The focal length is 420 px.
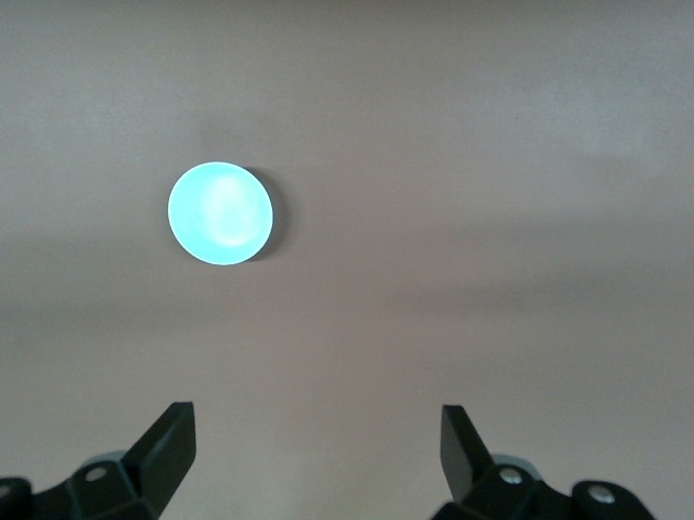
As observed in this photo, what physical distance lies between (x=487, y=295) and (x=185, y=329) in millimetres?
407

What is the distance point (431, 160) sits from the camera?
51.9 cm

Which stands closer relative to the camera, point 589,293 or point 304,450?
point 589,293

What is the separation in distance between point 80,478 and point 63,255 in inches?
20.65

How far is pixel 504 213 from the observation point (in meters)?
0.537

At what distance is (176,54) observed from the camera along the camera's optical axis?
1.580 feet

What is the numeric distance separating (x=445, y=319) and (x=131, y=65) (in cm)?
49.7

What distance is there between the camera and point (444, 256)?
54.8 cm

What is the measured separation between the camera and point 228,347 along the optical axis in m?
0.569

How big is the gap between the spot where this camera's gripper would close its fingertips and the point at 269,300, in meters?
0.403

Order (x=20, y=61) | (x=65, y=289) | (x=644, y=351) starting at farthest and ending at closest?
1. (x=644, y=351)
2. (x=65, y=289)
3. (x=20, y=61)

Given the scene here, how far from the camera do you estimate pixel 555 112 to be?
0.509m

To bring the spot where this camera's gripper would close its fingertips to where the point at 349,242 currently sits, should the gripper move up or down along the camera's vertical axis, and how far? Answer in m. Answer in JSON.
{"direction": "up", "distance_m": 0.085}

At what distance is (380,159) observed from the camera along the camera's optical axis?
0.518 m

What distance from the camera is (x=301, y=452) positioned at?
24.07 inches

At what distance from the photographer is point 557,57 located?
494 millimetres

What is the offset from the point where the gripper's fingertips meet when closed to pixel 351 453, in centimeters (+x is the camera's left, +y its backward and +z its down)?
(-1.4, -45.1, 22.2)

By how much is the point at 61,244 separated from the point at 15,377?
20.6cm

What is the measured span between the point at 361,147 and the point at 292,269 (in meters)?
0.177

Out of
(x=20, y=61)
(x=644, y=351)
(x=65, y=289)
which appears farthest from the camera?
(x=644, y=351)

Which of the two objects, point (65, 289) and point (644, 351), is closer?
point (65, 289)

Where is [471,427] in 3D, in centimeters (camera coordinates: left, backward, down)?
(-3.8, -13.1, 5.2)

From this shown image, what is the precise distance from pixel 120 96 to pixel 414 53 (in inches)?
13.77

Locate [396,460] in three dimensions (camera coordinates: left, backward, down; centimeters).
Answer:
(-6.9, -62.0, 29.6)

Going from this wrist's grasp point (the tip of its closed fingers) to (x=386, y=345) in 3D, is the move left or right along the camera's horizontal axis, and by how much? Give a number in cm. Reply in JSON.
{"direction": "right", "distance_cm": 6.1}

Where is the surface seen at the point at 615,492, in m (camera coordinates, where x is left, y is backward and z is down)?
(-0.060, -0.095, 0.053)

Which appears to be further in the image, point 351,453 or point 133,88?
point 351,453
